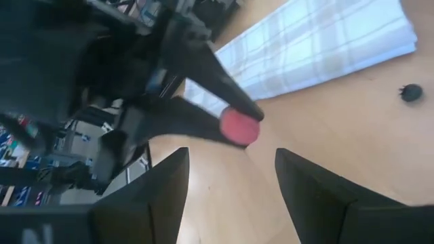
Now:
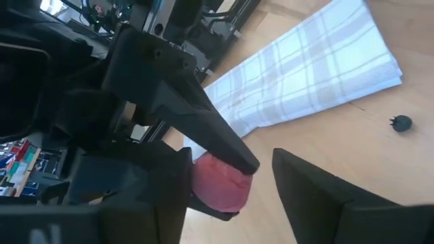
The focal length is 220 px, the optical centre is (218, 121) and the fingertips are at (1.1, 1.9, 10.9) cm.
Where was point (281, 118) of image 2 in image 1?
[283, 89]
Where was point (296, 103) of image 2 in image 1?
[299, 73]
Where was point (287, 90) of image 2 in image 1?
[290, 60]
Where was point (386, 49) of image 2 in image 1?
[401, 13]
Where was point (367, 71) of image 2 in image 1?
[377, 38]
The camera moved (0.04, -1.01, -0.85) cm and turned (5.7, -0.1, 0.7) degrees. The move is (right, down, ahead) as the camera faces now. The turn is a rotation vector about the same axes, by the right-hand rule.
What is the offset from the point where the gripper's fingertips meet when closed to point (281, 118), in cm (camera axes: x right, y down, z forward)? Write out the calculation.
Match in image 1: (283, 89)
Lens distortion: small
Without the rotation = (283, 89) rotated by (-5.7, 0.1, -0.7) degrees = (283, 110)
Parallax in y = 110 - 118 = -8 px, too small to triangulate
Depth by eye: about 30.3 cm
Right of the camera = (x - centre x) * depth / focal length = (281 - 218) * 30.3 / 220 = 8.7 cm
Down from the camera = (y - centre y) * depth / focal length = (118 - 121) * 30.3 / 220 = -0.4 cm
Offset = (right, down, depth) - fingertips = (8.7, -0.4, 30.3) - (1.1, 1.9, 10.9) = (7.6, -2.3, 19.4) cm
Would the fingertips close on that exact spot? no
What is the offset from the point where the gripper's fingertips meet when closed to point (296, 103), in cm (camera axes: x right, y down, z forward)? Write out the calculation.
Match in image 1: (299, 73)
Lens distortion: small
Without the rotation = (299, 73) rotated by (-5.7, 0.1, -0.7) degrees = (298, 95)
Parallax in y = 95 - 103 = -8 px, too small to triangulate
Depth by eye: about 28.4 cm
Right of the camera = (x - centre x) * depth / focal length = (296 - 218) * 28.4 / 220 = 10.1 cm
Down from the camera = (y - centre y) * depth / focal length = (103 - 121) * 28.4 / 220 = -2.3 cm
Offset = (right, down, depth) - fingertips = (10.1, -2.3, 28.4) - (1.1, 1.9, 10.9) = (9.0, -4.2, 17.5) cm
Would the fingertips close on that exact spot? no
